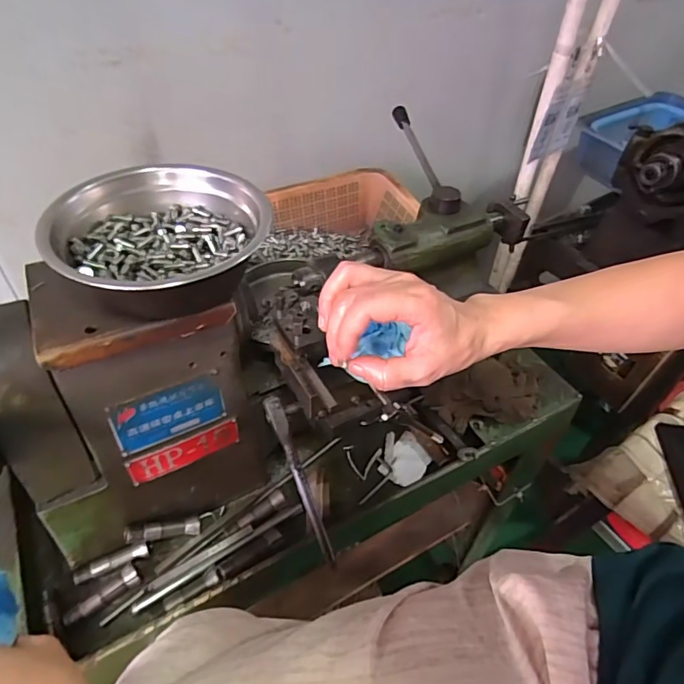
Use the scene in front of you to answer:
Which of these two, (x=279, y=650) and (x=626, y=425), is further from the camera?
(x=626, y=425)

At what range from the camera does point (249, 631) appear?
14.50 inches

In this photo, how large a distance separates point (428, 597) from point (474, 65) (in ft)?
3.470

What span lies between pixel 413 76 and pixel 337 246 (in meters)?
0.438

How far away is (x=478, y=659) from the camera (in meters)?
0.303

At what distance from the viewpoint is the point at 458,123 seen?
114.4cm

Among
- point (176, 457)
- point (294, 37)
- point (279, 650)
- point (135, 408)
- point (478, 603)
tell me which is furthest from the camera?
point (294, 37)

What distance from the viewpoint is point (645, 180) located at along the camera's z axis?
0.739 metres

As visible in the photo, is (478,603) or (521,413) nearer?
(478,603)

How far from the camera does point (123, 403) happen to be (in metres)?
0.427

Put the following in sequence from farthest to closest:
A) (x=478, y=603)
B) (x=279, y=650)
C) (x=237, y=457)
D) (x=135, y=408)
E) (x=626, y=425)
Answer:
(x=626, y=425)
(x=237, y=457)
(x=135, y=408)
(x=478, y=603)
(x=279, y=650)

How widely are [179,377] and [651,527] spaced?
57.8 cm

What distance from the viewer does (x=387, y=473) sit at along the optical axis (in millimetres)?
625

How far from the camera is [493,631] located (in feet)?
1.052

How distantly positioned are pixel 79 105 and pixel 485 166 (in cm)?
92.3

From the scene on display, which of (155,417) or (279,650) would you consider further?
(155,417)

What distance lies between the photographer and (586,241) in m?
1.025

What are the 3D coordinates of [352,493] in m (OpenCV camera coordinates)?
(0.013, 0.184, 0.602)

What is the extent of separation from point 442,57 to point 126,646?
1.096m

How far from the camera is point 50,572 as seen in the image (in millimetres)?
533

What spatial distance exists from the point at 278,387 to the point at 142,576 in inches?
9.46

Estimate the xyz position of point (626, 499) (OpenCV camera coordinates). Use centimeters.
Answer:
(36.2, 20.0, 63.0)

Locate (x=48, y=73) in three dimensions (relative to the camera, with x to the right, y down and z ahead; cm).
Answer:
(-38.9, -35.5, 65.6)
